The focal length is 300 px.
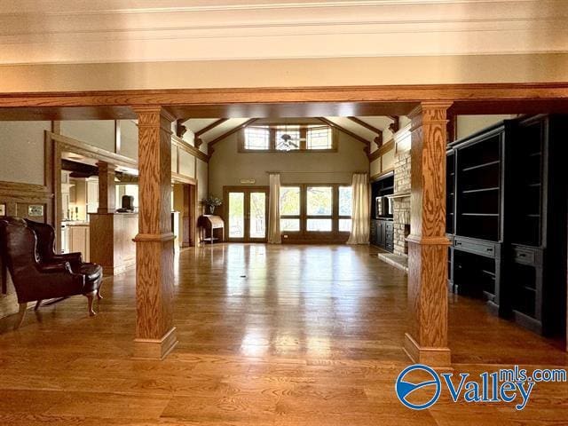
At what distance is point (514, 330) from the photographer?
3.00 m

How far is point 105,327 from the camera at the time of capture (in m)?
3.05

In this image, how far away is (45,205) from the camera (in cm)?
394

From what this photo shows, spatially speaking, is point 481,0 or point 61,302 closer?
point 481,0

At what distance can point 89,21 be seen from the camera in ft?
7.26

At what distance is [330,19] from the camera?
7.12 feet

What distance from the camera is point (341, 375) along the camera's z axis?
2.19 metres

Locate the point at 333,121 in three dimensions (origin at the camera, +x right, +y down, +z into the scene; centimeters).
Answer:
(168, -314, 1027)

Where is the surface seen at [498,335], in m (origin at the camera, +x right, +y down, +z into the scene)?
(2.06, 1.17, 2.89)

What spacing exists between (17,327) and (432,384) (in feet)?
12.5

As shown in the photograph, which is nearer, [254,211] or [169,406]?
[169,406]

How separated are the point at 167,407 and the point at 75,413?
53 centimetres

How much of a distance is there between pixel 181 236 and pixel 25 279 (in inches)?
245

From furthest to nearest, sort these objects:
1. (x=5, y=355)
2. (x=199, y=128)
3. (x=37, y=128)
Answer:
(x=199, y=128) → (x=37, y=128) → (x=5, y=355)

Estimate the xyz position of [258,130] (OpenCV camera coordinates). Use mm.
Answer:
(-930, -3051, 11055)

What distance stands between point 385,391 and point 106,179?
550 centimetres

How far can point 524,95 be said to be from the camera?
214 cm

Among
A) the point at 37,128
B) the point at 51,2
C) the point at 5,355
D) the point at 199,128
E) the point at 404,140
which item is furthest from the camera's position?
the point at 199,128

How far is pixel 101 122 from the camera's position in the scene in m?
5.18

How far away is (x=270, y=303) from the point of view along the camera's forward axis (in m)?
3.78

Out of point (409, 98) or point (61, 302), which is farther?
point (61, 302)

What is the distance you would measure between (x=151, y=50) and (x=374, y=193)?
915 centimetres

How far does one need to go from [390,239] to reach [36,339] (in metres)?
7.61
